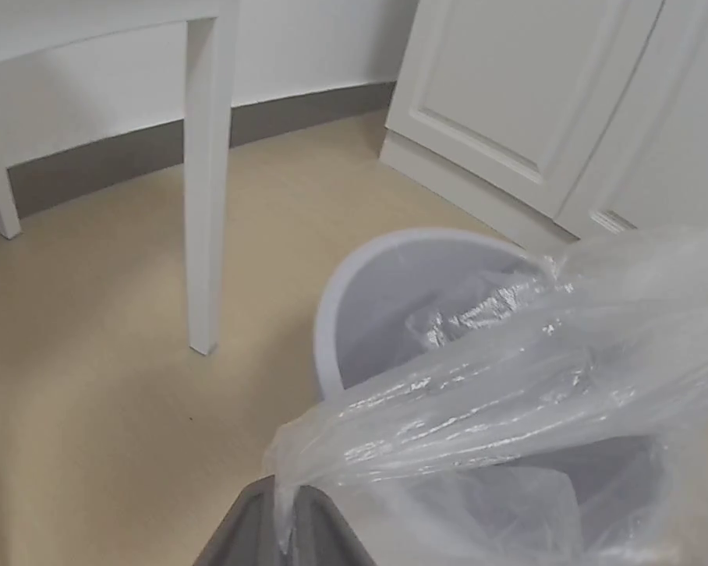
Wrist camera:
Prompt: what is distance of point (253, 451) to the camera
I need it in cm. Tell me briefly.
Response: Roughly 37.2 cm from the viewpoint.

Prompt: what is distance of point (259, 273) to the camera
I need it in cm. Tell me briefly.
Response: Roughly 55.9 cm from the viewpoint.

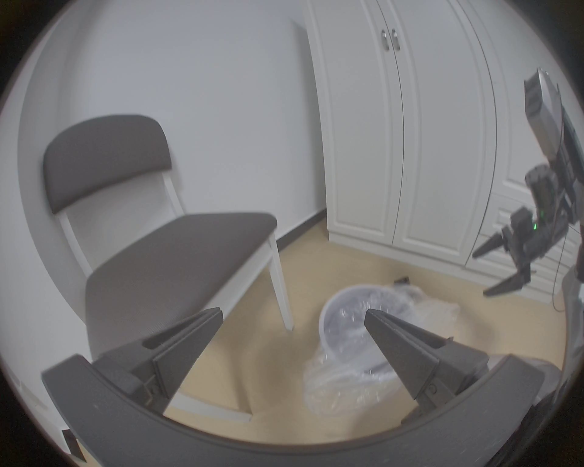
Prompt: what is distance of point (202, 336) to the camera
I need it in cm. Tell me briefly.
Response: Roughly 6.9 cm from the viewpoint.

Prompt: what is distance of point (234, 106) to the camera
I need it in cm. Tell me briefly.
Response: Roughly 55.1 cm from the viewpoint.

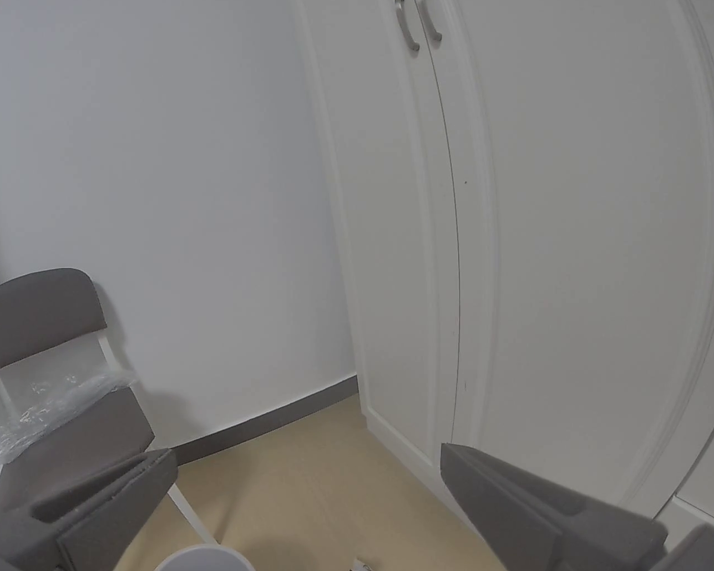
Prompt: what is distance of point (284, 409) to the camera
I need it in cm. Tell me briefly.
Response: Roughly 101.5 cm from the viewpoint.

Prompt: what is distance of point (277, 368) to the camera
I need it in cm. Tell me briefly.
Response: Roughly 97.5 cm from the viewpoint.

